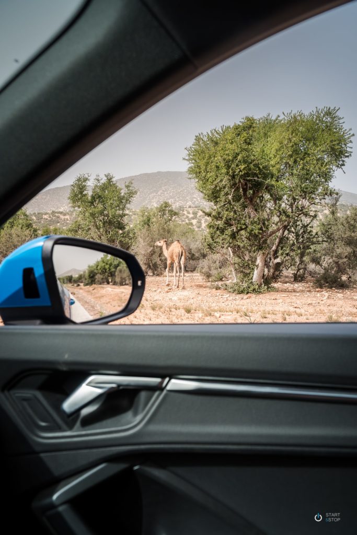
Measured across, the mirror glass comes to 5.8 in.
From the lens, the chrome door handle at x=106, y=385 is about 36.1 in away.
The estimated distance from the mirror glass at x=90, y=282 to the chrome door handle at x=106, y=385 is 6.9 in.
